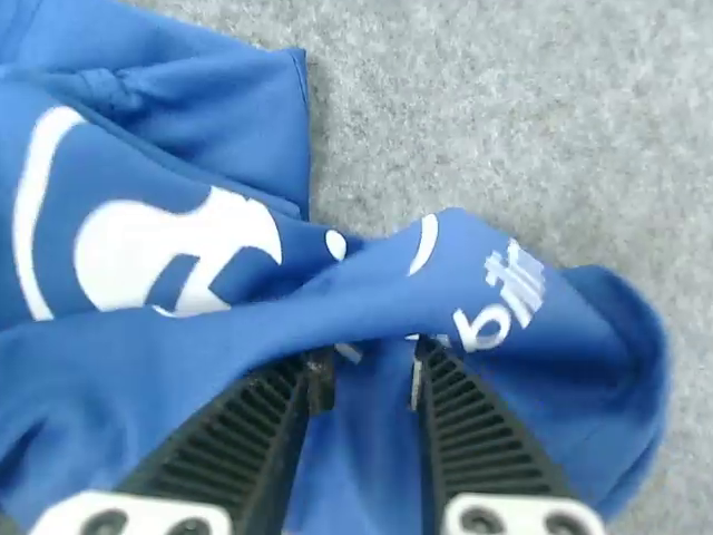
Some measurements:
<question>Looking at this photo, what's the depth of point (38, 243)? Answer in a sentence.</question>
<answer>It's roughly 13.0 centimeters from the lens.</answer>
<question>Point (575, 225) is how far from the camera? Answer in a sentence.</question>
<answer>Its depth is about 19.0 centimeters.</answer>
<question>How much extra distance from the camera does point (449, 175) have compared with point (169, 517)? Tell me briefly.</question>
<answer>Approximately 11.2 centimeters.</answer>
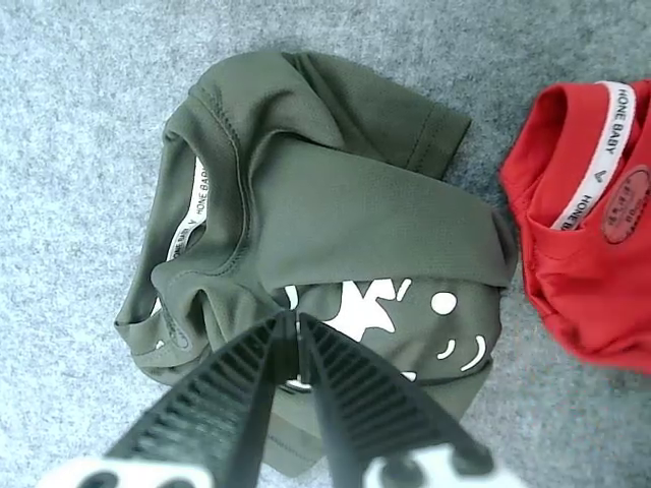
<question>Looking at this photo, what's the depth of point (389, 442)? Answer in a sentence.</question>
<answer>It's roughly 8.2 centimeters from the lens.</answer>
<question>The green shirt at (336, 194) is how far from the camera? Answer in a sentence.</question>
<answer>Its depth is about 19.7 centimeters.</answer>
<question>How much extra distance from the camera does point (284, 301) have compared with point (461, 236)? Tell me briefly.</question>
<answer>Approximately 3.3 centimeters.</answer>
